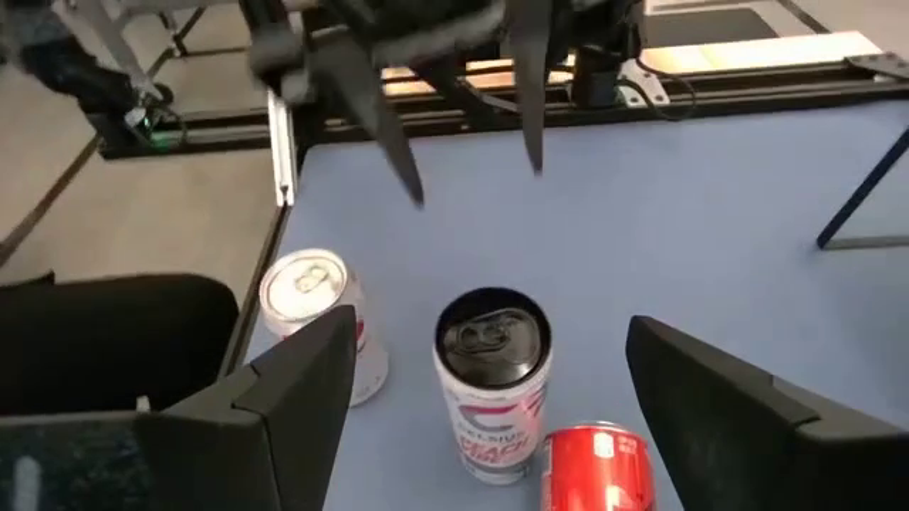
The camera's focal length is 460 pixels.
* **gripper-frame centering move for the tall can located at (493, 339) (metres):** right by 0.01 / down by 0.06
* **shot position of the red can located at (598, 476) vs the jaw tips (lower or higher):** lower
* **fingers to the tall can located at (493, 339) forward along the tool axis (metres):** 0.10
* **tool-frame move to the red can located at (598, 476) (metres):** right by 0.07 / down by 0.15 / forward by 0.11
